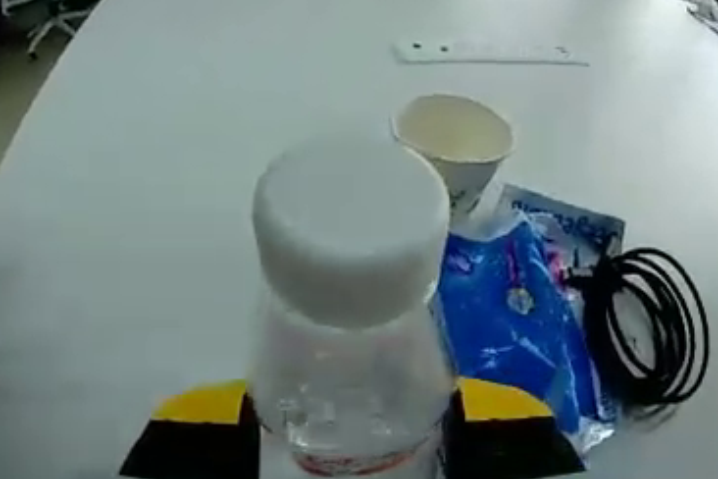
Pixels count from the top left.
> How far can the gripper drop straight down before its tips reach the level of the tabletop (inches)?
3.9 inches
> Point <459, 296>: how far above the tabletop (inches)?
1.1 inches
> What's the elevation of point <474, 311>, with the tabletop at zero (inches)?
1.2 inches
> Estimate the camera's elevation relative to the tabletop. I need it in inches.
8.9 inches
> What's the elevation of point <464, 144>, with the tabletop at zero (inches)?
2.8 inches
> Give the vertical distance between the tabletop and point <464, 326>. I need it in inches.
1.2 inches
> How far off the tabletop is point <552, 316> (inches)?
1.5 inches
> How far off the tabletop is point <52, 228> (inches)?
0.0 inches
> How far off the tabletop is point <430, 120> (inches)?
3.0 inches
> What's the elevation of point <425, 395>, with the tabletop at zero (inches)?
5.4 inches
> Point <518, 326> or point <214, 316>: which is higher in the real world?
Point <518, 326>
